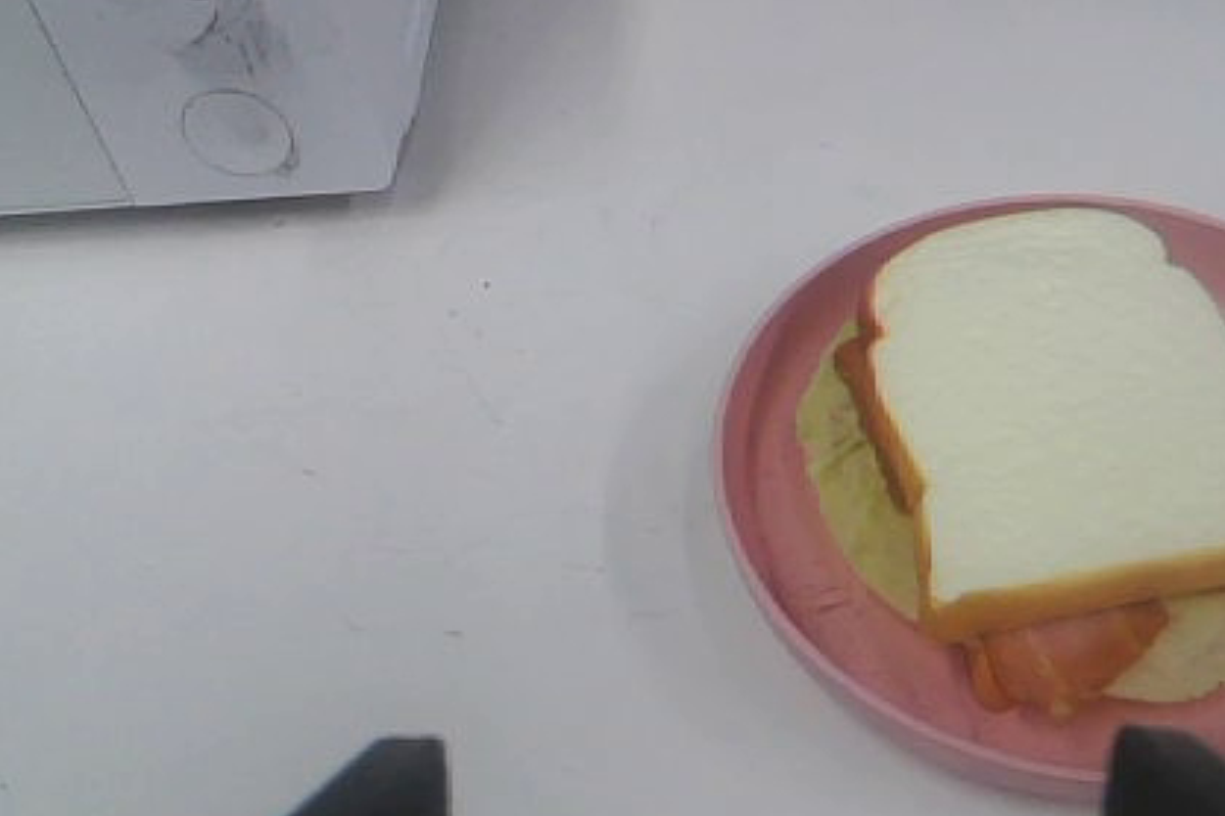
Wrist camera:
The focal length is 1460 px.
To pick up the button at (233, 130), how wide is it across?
about 3.6 cm
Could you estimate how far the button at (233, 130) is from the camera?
about 49.8 cm
